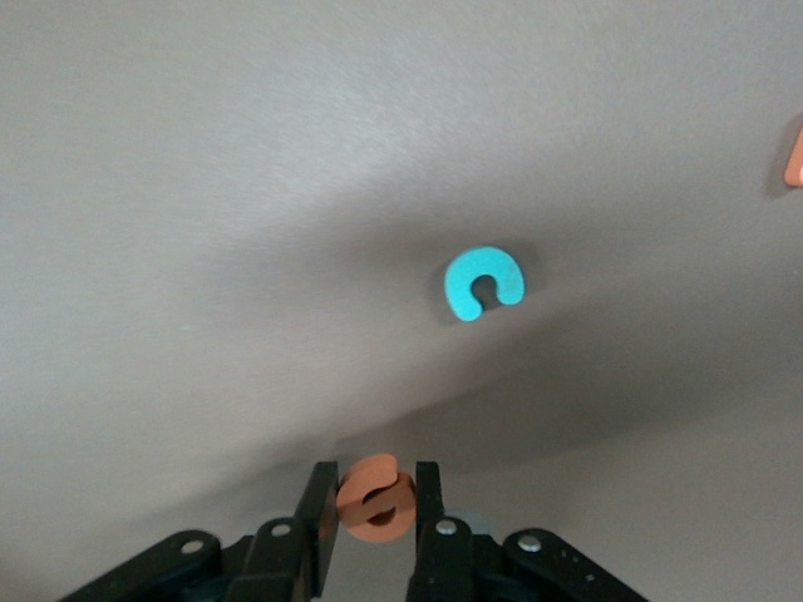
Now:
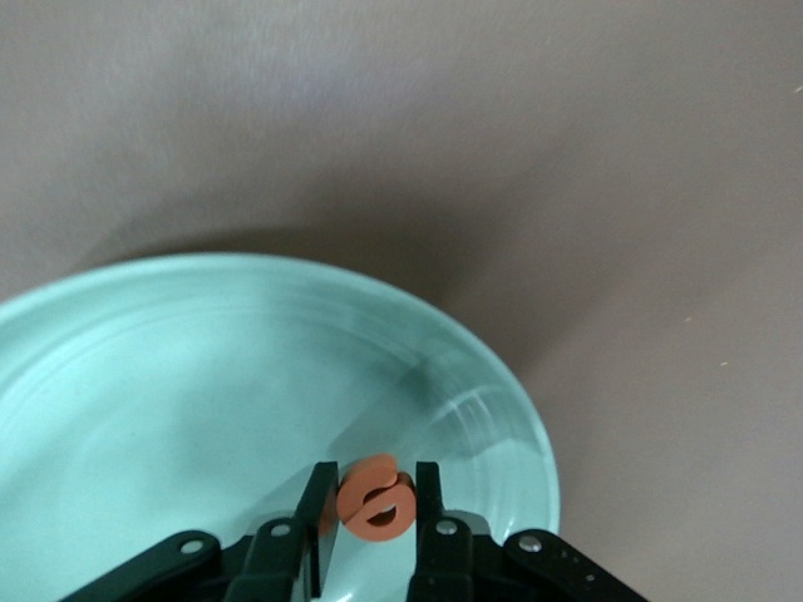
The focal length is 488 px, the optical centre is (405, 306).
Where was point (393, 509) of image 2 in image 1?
moved
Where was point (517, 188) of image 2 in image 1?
[55, 575]
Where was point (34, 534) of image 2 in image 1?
out of view
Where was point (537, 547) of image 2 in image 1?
on the gripper
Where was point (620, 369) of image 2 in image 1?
out of view
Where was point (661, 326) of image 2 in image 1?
out of view
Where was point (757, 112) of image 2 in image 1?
hidden
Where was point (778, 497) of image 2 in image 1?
out of view
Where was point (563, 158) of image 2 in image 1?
[96, 565]
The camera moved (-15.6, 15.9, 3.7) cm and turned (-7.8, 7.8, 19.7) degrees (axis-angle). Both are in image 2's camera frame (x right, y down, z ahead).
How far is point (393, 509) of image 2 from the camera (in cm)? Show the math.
Match in image 1: it moved, so can't triangulate
Depth ≈ 14.8 cm
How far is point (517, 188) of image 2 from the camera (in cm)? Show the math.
Match in image 1: (55, 575)
Lens distortion: small
With the camera's turn undone = (55, 575) rotated by (7.8, -7.8, -19.7) degrees = (87, 627)
Shift in y = 627 - 188 = 439 px
Pixels from centre = 627 - 306 = 321 px
Depth = (focal length * move down - pixels from centre * move ahead) / shift = (488 * 15.9 - 321 * 3.7) / 439 = (7759.2 - 1187.7) / 439 = 6571.5 / 439 = 15.0 cm
